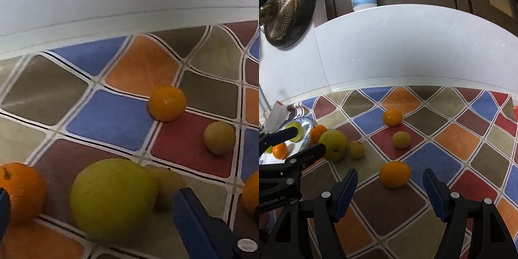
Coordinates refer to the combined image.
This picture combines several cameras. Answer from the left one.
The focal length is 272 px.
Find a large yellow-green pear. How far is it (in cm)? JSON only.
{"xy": [112, 205], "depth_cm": 13.2}
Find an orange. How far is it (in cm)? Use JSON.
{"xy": [17, 192], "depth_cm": 15.2}
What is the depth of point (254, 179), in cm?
15.5
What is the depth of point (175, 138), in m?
0.222
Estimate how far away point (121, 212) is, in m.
0.132
